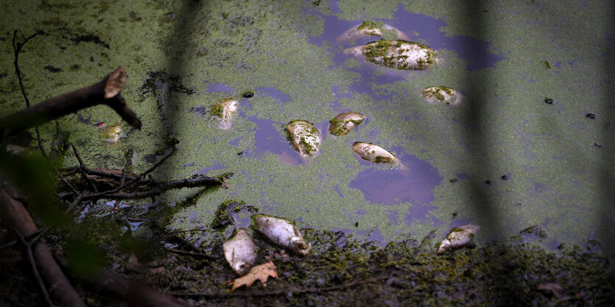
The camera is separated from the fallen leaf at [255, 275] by 5.5 ft.
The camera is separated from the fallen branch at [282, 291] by 5.4 ft.
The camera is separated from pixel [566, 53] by 7.4 ft.
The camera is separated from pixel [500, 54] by 7.5 ft.
